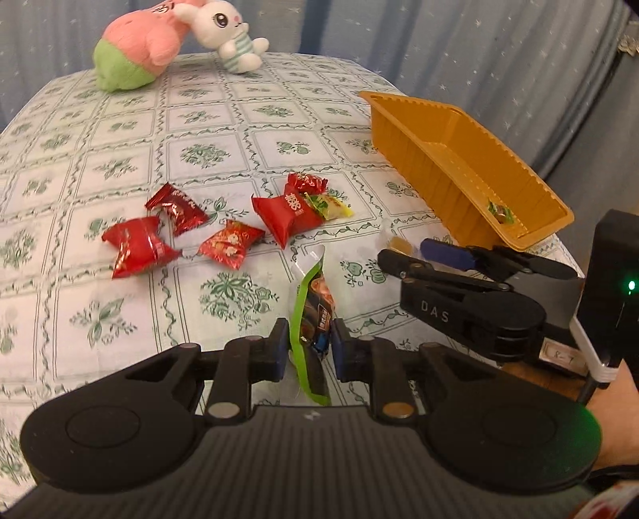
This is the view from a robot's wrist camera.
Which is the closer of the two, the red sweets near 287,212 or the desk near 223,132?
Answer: The red sweets.
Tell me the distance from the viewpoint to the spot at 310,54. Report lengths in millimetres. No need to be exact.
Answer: 651 mm.
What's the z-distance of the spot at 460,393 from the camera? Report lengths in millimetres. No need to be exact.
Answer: 62 mm.
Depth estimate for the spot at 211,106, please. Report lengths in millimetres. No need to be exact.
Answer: 359 mm.
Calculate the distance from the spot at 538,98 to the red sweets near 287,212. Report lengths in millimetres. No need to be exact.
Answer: 1242 mm.
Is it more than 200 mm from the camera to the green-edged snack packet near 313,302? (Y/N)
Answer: N.
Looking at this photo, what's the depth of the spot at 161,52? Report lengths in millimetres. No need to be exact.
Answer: 307 mm.
